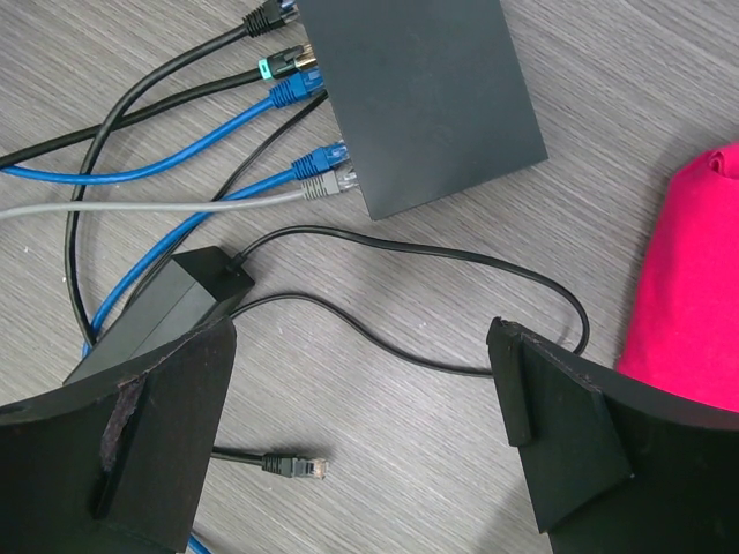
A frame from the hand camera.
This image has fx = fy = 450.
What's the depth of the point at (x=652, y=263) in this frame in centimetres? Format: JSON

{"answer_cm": 24.0}

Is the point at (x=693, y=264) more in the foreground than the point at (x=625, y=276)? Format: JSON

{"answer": true}

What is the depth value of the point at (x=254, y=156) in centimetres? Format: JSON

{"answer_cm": 28.1}

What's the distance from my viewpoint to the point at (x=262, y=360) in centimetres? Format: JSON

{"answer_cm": 30.1}

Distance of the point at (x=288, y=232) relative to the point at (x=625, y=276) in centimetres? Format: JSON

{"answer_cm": 20.1}

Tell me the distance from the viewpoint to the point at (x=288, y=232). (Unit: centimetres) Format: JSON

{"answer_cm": 27.7}

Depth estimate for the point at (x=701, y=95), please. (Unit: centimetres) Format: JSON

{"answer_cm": 24.4}

